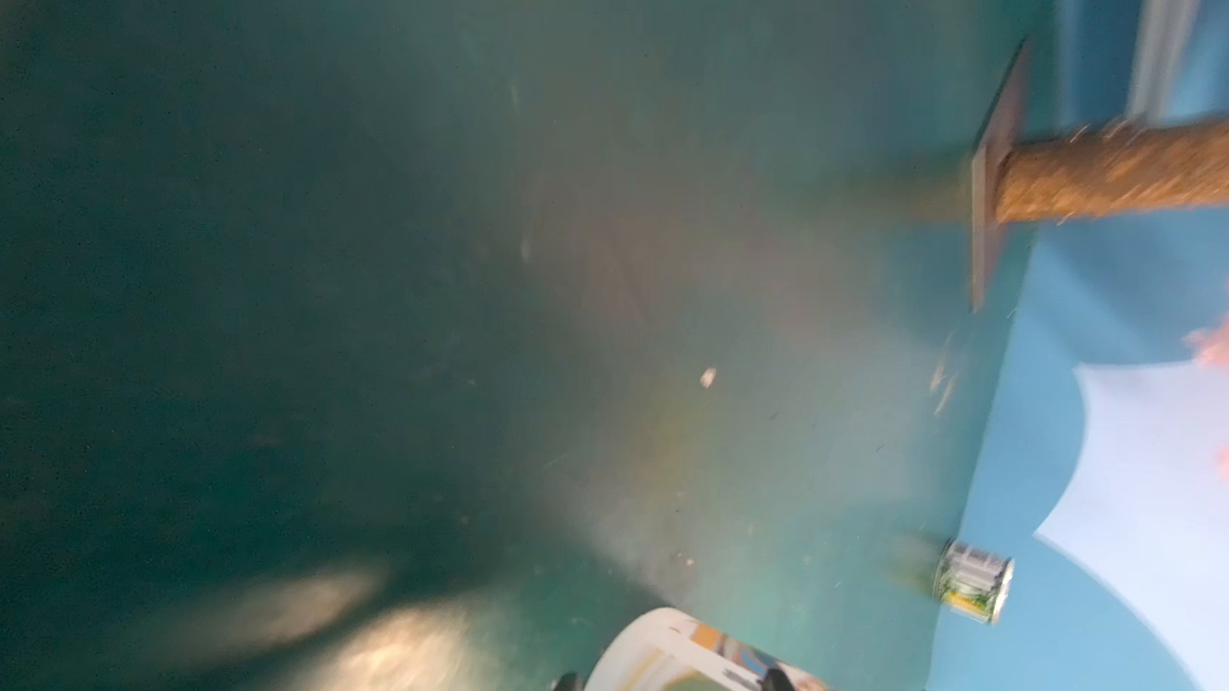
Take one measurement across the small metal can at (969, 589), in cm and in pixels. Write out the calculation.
True size ≈ 6.8 cm
Endpoints: (961, 614), (982, 551)
Size in pixels = √((982 − 961)² + (614 − 551)²) = 66 px
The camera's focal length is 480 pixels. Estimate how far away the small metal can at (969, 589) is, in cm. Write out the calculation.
Depth = focal length × true size ÷ size in pixels = 480 × 6.8 ÷ 66 = 49.5 cm
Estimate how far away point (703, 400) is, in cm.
15.8
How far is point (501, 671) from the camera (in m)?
0.119
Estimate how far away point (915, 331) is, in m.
0.307
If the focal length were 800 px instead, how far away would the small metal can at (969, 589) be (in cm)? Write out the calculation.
Depth = focal length × true size ÷ size in pixels = 800 × 6.8 ÷ 66 = 82.4 cm
